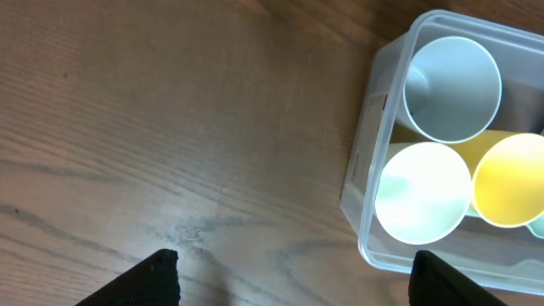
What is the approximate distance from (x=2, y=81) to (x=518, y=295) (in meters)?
0.552

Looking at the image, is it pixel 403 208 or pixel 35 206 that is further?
pixel 35 206

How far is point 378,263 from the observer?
9.70 inches

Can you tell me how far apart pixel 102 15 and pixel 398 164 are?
272 mm

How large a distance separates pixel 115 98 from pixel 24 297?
20.1 centimetres

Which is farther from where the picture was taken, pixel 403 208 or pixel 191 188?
pixel 191 188

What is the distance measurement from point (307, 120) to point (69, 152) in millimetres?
214

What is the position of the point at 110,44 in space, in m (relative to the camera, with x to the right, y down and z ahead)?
(-0.139, -0.093, 0.306)

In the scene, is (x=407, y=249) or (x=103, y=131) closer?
(x=407, y=249)

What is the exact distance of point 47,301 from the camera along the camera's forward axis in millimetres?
334

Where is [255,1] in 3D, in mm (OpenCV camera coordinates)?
(-14, -135, 310)

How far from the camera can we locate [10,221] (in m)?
0.321

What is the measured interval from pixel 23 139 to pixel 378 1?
1.115 ft

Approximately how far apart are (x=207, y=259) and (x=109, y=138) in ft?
0.468

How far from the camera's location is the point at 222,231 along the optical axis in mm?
337

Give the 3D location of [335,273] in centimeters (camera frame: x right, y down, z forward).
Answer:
(6.5, 12.1, 35.4)

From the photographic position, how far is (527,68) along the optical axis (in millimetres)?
289

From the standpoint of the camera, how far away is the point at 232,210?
0.335 meters

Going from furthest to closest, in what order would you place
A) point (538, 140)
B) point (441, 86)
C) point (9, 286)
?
1. point (9, 286)
2. point (441, 86)
3. point (538, 140)

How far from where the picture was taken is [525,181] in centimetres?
26.5

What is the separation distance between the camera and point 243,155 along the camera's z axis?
329 millimetres

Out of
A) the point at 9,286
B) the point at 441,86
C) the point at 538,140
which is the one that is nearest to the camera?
the point at 538,140

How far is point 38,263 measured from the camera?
32.8cm
